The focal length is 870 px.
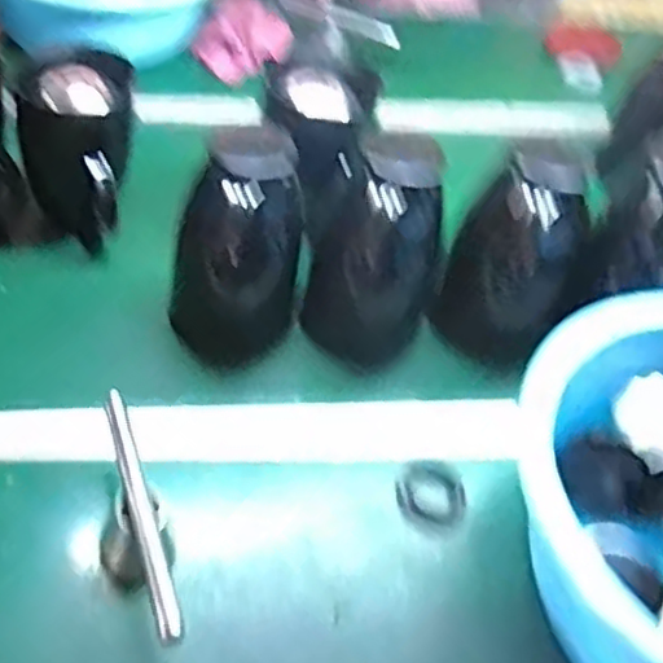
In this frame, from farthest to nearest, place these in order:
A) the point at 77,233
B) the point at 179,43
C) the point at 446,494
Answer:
the point at 179,43
the point at 77,233
the point at 446,494

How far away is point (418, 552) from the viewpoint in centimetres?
73.7

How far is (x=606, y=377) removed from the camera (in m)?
0.799

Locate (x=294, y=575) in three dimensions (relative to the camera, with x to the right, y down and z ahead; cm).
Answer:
(-3.2, 18.9, 70.8)

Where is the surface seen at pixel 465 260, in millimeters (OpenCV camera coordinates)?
(126, -70, 858)

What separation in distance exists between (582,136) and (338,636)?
74.9 cm

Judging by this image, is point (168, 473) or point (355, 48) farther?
point (355, 48)

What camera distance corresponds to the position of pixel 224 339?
2.765ft

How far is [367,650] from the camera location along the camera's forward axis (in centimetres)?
69.9

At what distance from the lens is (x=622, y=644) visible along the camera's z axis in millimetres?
663

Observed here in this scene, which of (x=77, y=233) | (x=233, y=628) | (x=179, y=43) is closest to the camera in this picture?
(x=233, y=628)

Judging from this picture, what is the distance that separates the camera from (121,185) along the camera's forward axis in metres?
0.873

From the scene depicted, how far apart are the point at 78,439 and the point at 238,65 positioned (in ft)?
2.100

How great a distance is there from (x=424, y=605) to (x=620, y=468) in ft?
0.686

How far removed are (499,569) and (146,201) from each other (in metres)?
0.479

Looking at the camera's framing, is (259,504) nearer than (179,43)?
Yes

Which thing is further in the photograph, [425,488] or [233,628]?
[425,488]

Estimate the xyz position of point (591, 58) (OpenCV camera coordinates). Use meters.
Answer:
(0.386, -0.411, 1.330)

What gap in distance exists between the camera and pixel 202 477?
739 millimetres

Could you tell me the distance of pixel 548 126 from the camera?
1.163m

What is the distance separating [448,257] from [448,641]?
343 millimetres

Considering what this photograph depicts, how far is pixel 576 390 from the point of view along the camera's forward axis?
790 mm

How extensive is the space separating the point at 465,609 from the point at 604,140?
0.679 meters
